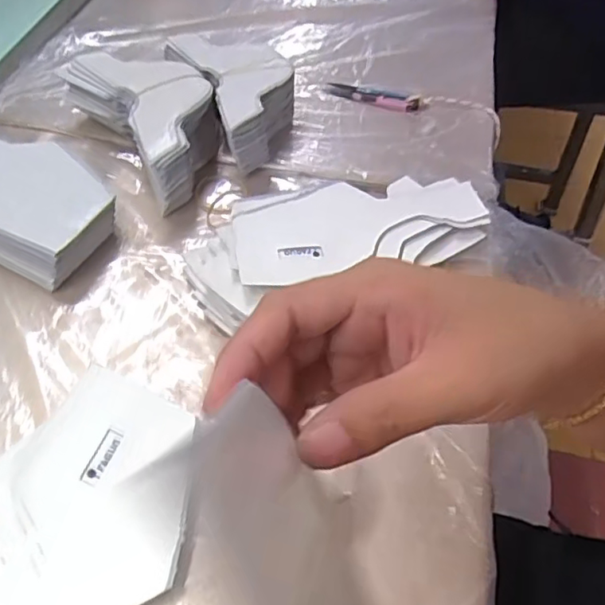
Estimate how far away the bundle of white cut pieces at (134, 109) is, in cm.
55.2
